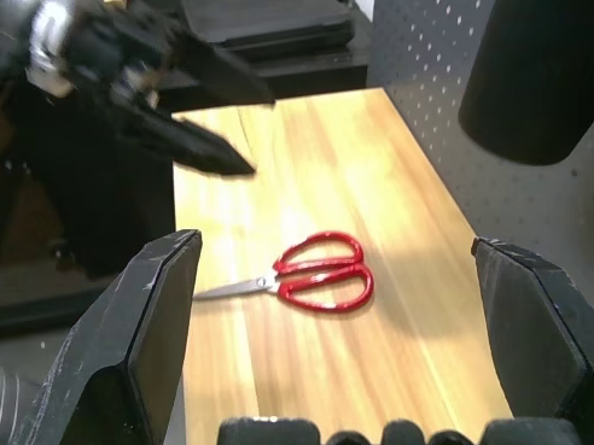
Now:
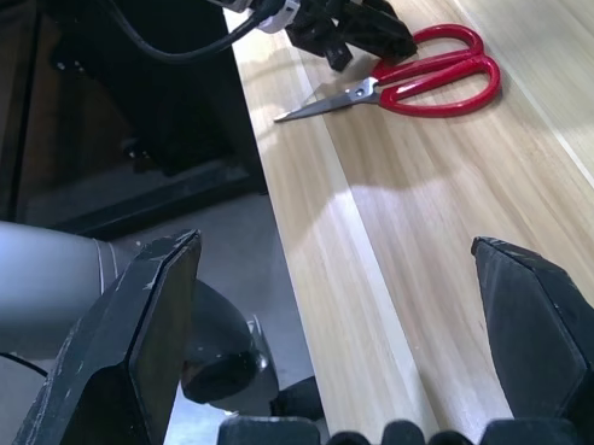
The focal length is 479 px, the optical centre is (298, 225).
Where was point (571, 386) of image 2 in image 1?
on the gripper
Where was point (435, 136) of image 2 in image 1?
[328, 328]
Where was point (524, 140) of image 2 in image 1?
[396, 343]
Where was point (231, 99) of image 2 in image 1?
[167, 225]
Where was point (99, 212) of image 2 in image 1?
[9, 308]
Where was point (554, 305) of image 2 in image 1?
on the gripper
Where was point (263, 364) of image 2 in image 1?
out of view
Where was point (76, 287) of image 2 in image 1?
out of view
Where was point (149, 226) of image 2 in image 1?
[59, 328]
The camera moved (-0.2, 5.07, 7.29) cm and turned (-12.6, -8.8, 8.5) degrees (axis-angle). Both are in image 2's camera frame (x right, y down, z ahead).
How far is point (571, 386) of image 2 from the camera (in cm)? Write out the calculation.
Match in image 1: it moves with the camera, so can't triangulate
Estimated depth: about 8.1 cm
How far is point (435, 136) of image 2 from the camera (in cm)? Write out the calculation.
Match in image 1: (328, 328)
Lens distortion: small
Corrected for the turn = (328, 328) rotated by (12.6, 8.8, -8.5) degrees = (409, 211)
Disparity in y = 211 - 136 = 75 px
Pixels from centre = 211 - 225 = -14 px
Depth = (focal length * move down - pixels from centre * move ahead) / disparity = (479 * 5.07 - (-14) * 7.29) / 75 = (2428.53 - (-102.06)) / 75 = 2530.59 / 75 = 33.7 cm
